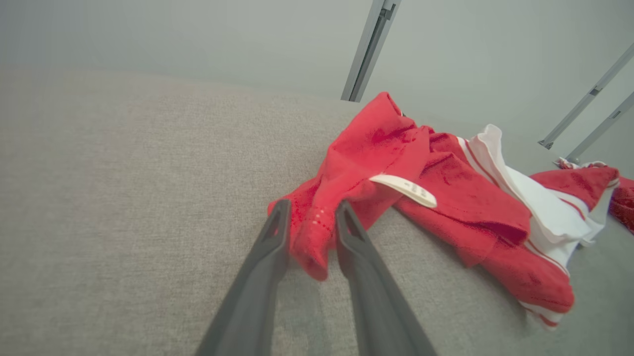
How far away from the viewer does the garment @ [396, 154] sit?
0.181 metres

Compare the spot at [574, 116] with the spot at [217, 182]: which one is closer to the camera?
the spot at [217, 182]

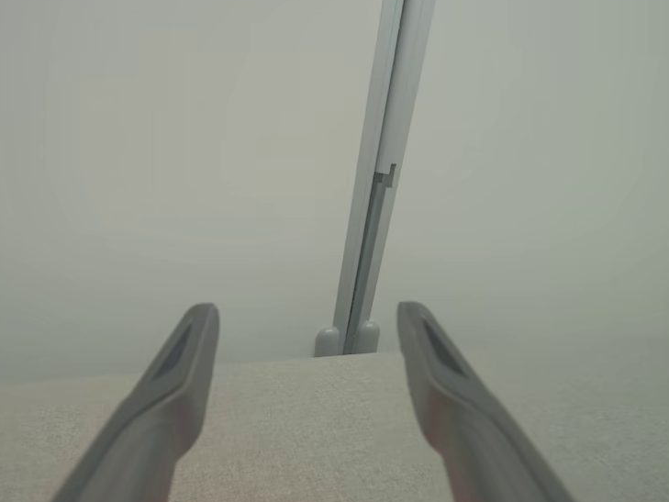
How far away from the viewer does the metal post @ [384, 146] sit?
0.660 metres

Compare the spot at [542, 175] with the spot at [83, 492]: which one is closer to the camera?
the spot at [83, 492]

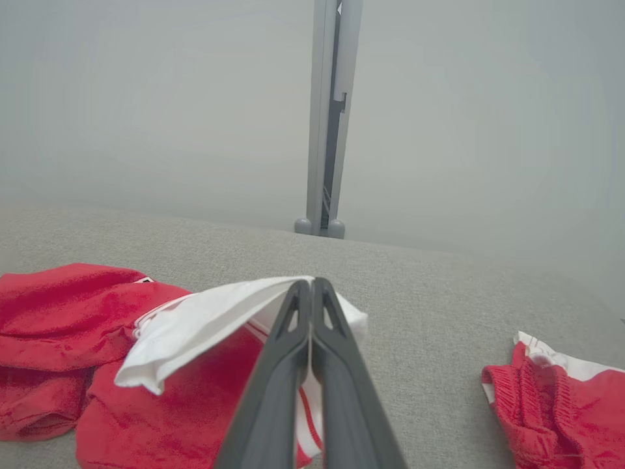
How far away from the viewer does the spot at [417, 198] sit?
0.689 metres

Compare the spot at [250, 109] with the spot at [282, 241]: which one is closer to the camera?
the spot at [282, 241]

